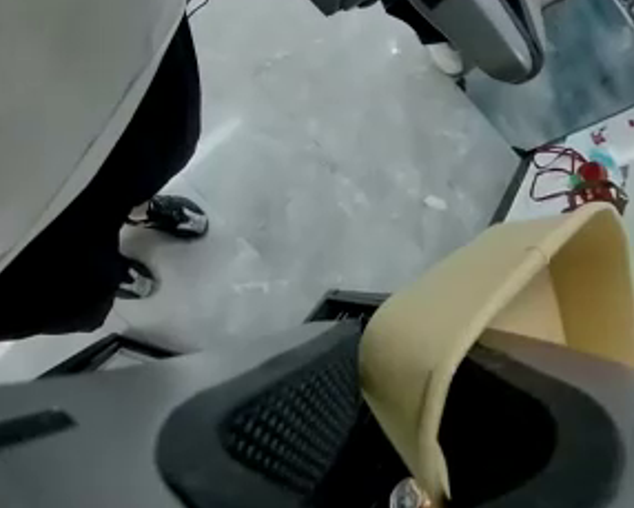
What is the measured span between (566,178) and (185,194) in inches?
51.00

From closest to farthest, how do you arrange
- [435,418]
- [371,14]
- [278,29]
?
[435,418], [278,29], [371,14]

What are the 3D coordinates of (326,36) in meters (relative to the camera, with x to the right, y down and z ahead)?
(0.007, -0.838, 1.136)

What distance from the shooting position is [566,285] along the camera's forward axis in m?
0.13

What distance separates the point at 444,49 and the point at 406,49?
7.68 inches

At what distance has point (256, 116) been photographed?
3.449 ft

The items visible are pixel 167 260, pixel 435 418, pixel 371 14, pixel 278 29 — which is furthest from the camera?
pixel 371 14

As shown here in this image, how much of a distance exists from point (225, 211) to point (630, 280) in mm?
1003

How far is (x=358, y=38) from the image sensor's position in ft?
3.86

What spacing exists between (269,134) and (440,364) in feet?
3.55

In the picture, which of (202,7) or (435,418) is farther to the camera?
(202,7)

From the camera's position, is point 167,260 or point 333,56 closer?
point 167,260

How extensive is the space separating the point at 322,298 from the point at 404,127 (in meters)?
0.73

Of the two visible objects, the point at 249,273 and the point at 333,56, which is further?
the point at 333,56

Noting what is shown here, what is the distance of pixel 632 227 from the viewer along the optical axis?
831 millimetres

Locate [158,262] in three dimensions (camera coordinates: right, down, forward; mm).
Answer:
(-445, 37, 956)

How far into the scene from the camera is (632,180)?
0.91 meters

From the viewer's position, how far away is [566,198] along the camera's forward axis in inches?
37.34

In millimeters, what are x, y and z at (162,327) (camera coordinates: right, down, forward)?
(-426, 211, 951)

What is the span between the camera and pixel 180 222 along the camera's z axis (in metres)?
0.92

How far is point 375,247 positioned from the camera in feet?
3.79

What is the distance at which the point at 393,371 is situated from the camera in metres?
0.10

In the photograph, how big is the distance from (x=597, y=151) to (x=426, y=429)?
4.844 feet
